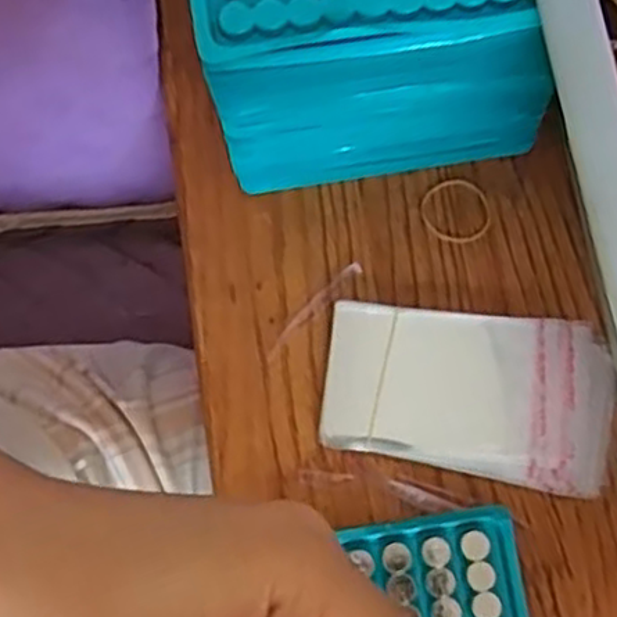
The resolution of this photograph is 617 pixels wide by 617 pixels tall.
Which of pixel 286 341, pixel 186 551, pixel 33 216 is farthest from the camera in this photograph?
pixel 33 216

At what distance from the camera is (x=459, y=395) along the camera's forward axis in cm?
37.2

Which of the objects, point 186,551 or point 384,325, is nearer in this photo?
point 186,551

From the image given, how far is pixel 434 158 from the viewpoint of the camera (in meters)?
0.389

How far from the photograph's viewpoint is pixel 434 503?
36.0 cm

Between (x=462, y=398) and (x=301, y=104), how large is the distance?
137 millimetres

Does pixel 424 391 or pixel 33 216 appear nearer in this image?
pixel 424 391

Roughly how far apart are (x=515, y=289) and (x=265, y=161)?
121mm

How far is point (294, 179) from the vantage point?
0.394 meters

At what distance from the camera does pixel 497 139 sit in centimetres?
37.9

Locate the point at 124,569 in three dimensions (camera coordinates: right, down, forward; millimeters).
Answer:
(-37, 52, 180)

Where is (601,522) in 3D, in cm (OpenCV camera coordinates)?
(12.0, 8.7, 35.9)

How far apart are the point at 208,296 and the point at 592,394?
17.1 centimetres

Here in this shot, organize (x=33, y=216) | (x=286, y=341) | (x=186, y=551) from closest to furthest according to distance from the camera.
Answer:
(x=186, y=551) → (x=286, y=341) → (x=33, y=216)

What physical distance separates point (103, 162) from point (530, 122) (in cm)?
21.9

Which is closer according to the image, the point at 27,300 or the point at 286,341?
the point at 286,341

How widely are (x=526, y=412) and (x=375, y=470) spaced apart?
6.7 cm

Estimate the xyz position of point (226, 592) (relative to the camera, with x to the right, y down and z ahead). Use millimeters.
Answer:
(-16, 56, 176)

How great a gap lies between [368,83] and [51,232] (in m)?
0.265

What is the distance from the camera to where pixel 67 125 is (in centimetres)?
43.0

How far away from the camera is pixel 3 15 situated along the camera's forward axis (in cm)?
37.1

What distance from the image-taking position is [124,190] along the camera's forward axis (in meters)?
0.496

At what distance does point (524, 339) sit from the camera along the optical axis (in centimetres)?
37.4
